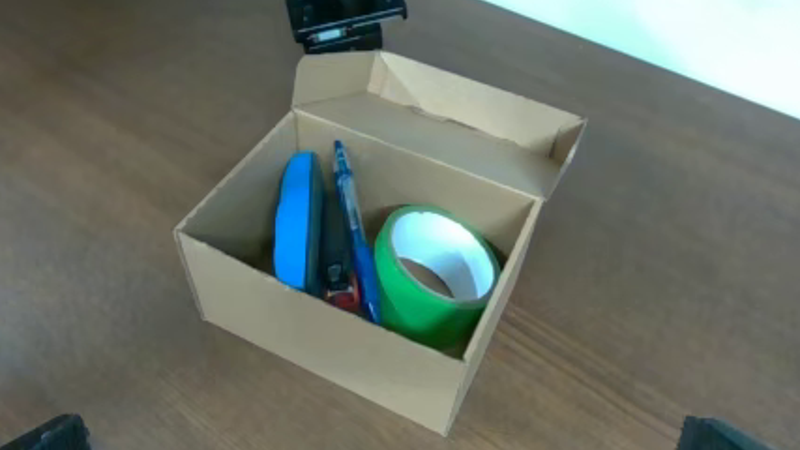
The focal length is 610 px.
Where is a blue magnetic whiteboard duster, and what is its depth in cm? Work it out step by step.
Pixel: (302, 190)
Endpoints: (275, 222), (320, 224)
Span in the image = √((320 - 275)² + (224 - 222)²) = 45 px
True span ≈ 3.0 cm
Depth = focal length · true span / span in the image = 610 · 3.0 / 45 = 40.7 cm
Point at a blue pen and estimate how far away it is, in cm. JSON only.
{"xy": [364, 259], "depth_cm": 39.7}
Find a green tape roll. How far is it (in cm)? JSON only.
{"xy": [426, 237], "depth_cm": 44.0}
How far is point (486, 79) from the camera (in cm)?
64.9
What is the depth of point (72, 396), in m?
0.399
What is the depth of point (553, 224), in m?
0.519
